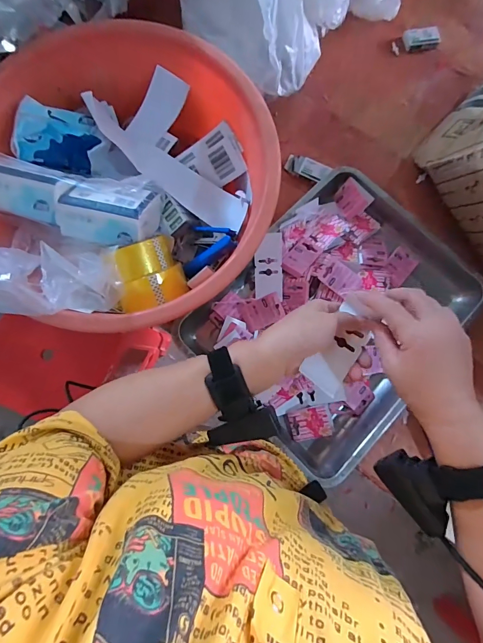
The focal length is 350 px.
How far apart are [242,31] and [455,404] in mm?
617

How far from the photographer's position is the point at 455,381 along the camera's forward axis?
0.324m

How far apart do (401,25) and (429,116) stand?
213mm

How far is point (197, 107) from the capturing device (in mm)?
565

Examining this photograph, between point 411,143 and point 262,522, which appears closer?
point 262,522

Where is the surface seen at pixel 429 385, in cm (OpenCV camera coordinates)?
(16.3, 5.6, 32.1)

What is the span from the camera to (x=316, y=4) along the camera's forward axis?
0.582 meters

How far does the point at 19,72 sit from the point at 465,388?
0.686m

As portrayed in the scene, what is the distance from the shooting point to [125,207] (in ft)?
1.525

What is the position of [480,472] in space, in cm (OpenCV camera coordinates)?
(19.4, 12.3, 30.4)

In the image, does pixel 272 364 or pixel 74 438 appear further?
pixel 272 364

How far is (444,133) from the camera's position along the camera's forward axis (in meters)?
0.667

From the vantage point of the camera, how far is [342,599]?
23.6 cm

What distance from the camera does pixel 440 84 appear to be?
0.724 meters

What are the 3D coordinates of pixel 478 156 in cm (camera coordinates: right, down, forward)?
(35.3, -24.9, 54.2)

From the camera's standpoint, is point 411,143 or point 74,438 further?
point 411,143

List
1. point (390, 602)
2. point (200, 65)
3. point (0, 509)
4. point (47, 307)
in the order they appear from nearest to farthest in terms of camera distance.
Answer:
point (0, 509), point (390, 602), point (47, 307), point (200, 65)

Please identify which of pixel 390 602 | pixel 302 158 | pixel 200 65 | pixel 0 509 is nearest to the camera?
pixel 0 509

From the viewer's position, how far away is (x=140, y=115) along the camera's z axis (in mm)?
554

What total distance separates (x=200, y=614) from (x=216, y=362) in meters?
0.197

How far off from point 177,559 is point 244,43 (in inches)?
27.45

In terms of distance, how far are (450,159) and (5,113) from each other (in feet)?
2.296

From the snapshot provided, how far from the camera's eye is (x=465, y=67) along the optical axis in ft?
2.414
